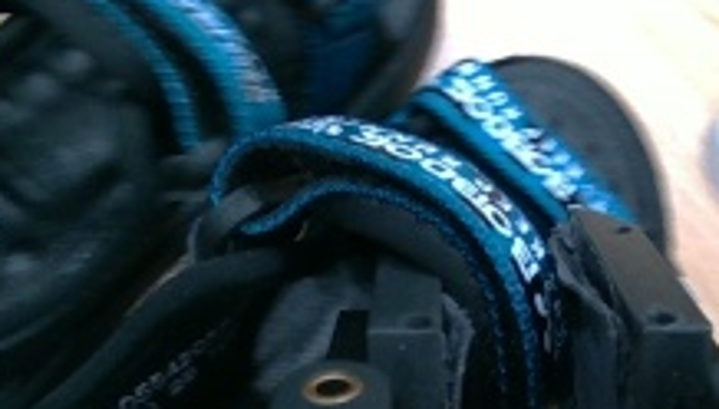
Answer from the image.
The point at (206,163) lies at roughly 4.1 inches from the camera.
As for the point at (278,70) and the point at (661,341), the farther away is the point at (278,70).
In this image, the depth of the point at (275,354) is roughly 3.8 inches.
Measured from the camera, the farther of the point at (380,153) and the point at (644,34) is the point at (644,34).
